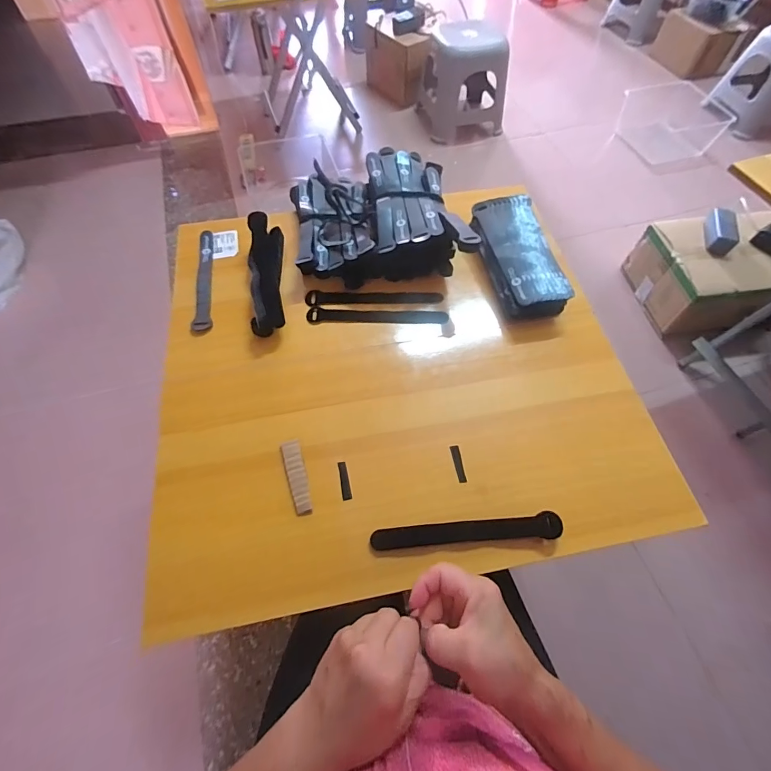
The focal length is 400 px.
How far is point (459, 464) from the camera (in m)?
0.473
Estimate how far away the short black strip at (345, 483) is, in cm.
46.4
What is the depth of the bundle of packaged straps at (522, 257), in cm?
58.9
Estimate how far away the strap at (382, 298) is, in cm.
58.6
